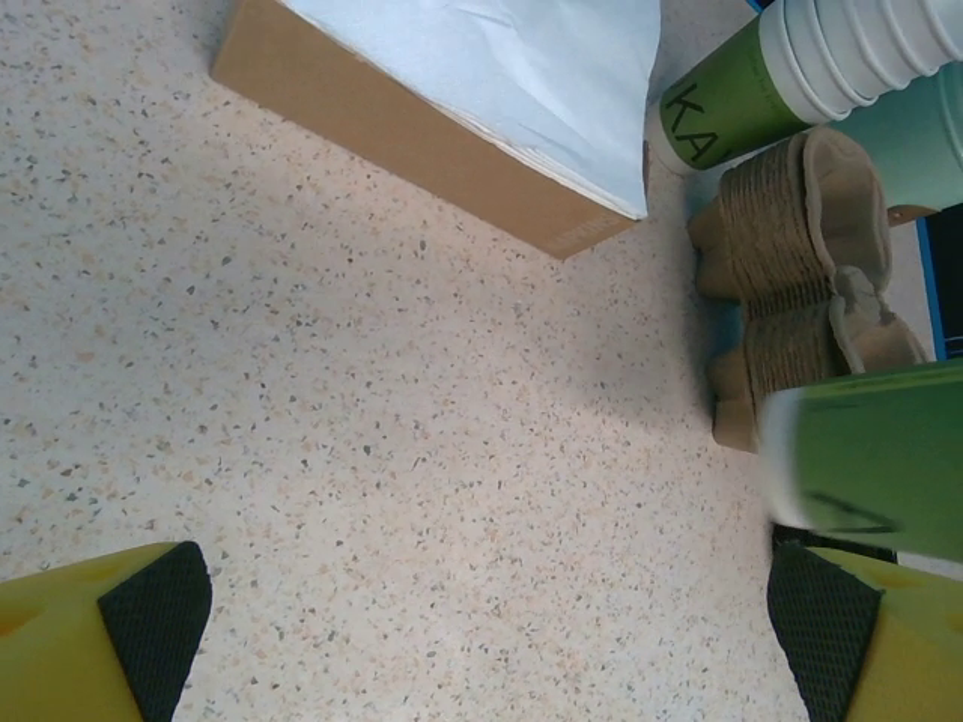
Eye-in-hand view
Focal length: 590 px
<question>If the camera's far clipping plane were pulled steadily inward, which of the brown pulp carrier at 798,256 or the takeout coffee at 880,459 would get clipped first?</question>
<answer>the brown pulp carrier</answer>
<question>If someone blew on the takeout coffee at 880,459 from the side facing the middle of the photo, which way would it drift in the image, right or left?</question>
<answer>right</answer>
<question>Making a collage where they overlap and the real depth order is kept, which of the takeout coffee at 880,459 or the brown pulp carrier at 798,256 goes behind?</question>
<answer>the brown pulp carrier</answer>
